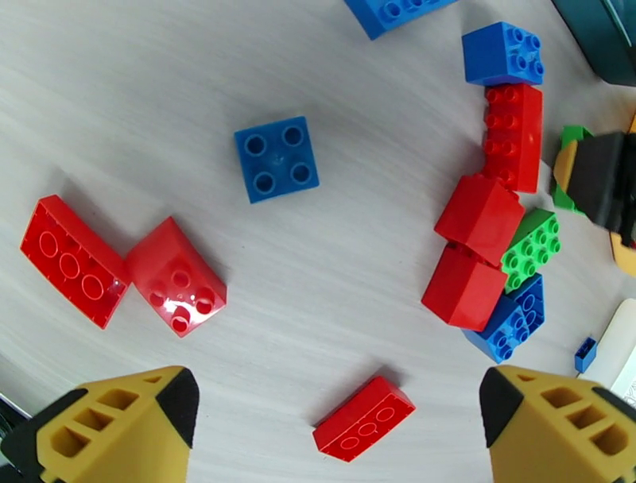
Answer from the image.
Where should a text box go to avoid covering the blue brick at (502,54), left or right?
=> left
Suppose a fan blew on the green lego at (575,131) from the side that faces away from the centre of the picture. Which way would it get pushed, left or right?
=> left
Suppose the photo fades out column by column, beginning on the left. Is the green brick at (535,242) gone before the middle of the picture?
=> no
Swinging the camera to the left, is the green lego at (575,131) lost from view earlier or later than the middle of the current shot?
=> earlier
